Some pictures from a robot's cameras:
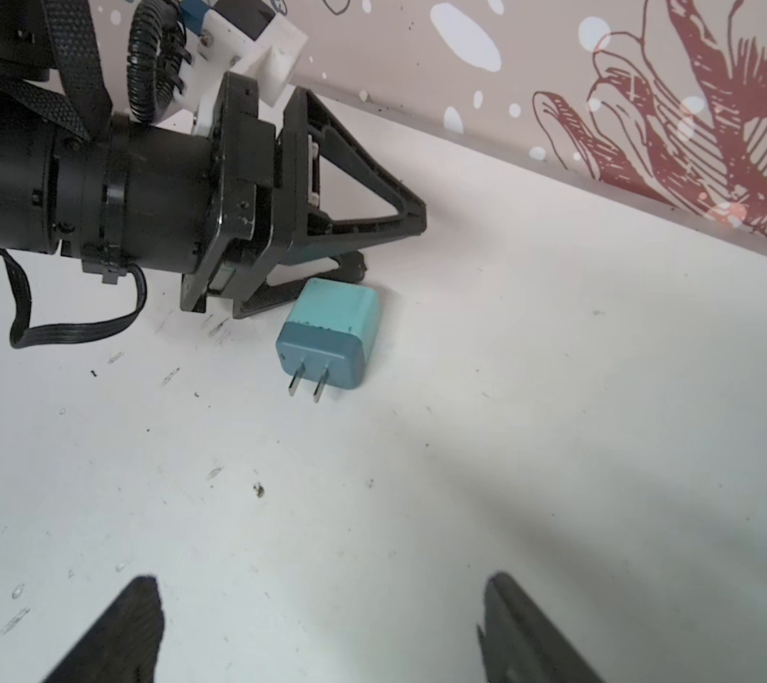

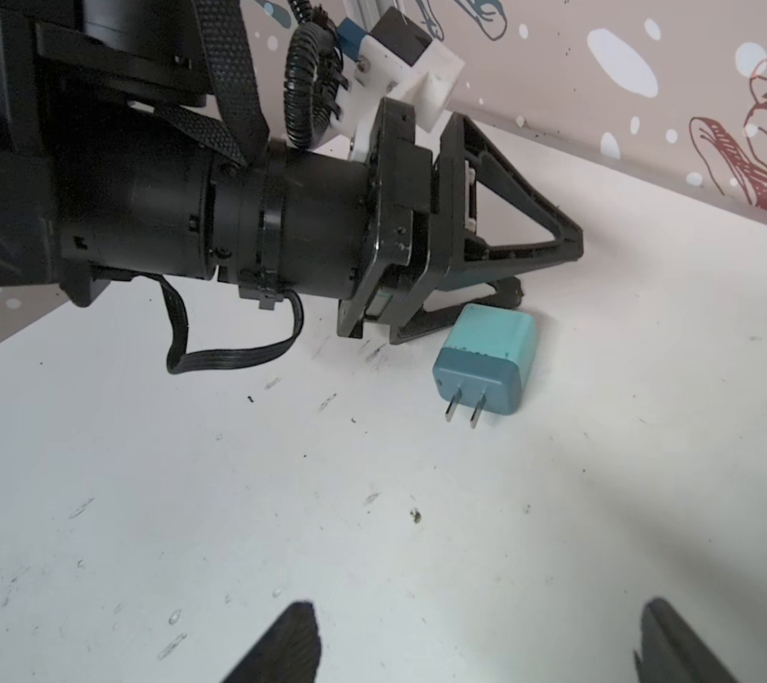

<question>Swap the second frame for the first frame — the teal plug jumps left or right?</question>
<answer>left</answer>
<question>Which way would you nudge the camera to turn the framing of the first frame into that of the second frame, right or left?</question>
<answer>left</answer>
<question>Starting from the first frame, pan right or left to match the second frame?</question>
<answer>left</answer>
